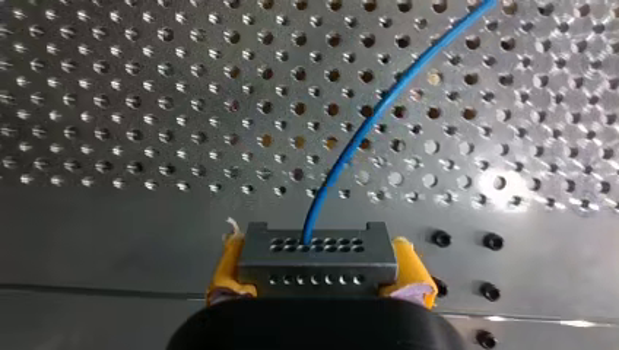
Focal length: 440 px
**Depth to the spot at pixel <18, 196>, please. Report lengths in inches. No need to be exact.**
Its depth is about 11 inches.

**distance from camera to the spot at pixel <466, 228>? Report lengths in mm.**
Roughly 265 millimetres.

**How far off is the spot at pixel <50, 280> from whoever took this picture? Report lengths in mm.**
It's roughly 283 millimetres from the lens.

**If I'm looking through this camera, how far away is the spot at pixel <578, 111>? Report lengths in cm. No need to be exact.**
Depth: 26 centimetres.

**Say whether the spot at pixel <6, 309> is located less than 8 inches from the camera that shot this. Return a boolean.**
False

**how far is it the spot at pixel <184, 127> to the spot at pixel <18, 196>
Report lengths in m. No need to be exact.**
About 0.12 metres, straight-line.

